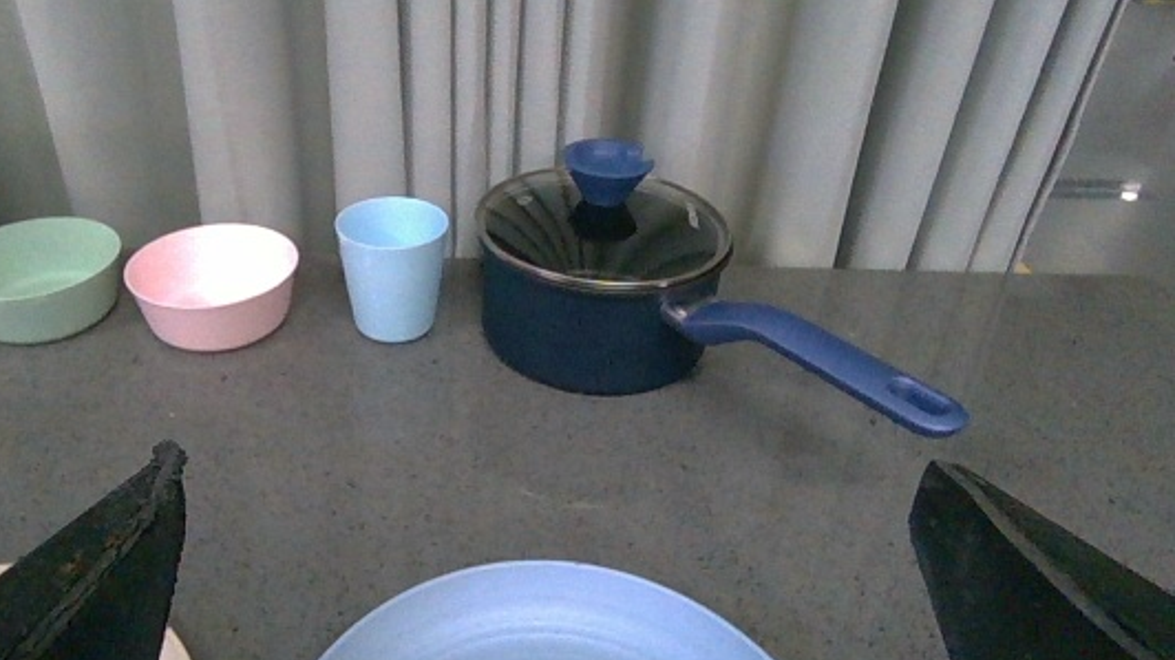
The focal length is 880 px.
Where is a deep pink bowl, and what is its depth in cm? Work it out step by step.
Pixel: (186, 268)
Edges: (129, 286), (290, 286)
Apparent span = 290 - 129 = 161 px
Actual span ~ 11.0 cm
Depth = focal length * actual span / apparent span = 880 * 11.0 / 161 = 60.1 cm
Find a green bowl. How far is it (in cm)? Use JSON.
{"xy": [54, 294], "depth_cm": 58.1}
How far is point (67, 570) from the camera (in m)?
0.077
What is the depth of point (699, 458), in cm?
51.1
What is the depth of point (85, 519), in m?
0.084
